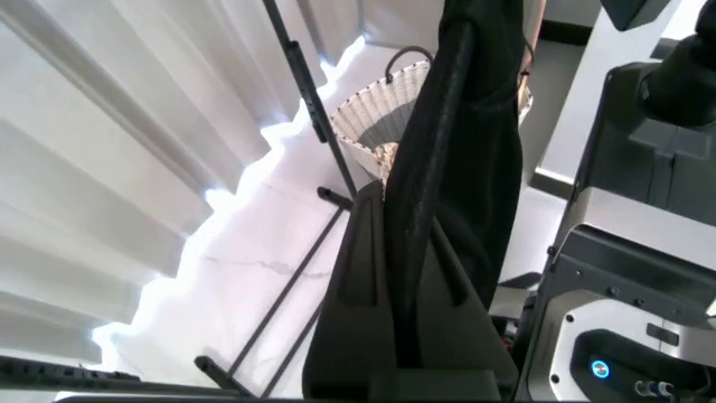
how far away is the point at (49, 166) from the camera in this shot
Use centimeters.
81.1 centimeters
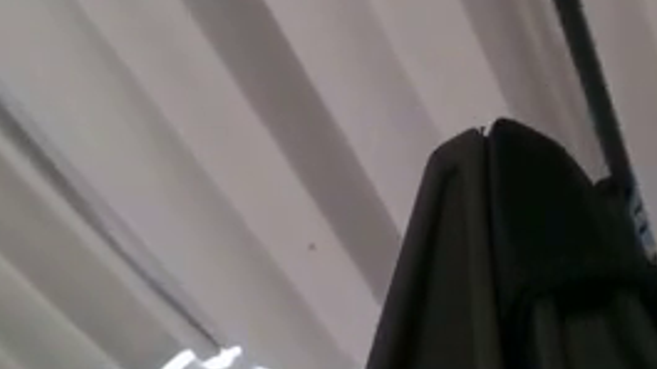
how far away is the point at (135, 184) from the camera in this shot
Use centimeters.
137.1 centimeters
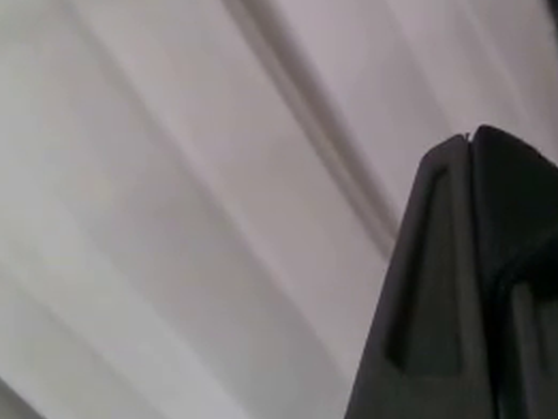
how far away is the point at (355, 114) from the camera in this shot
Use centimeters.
104.9 centimeters
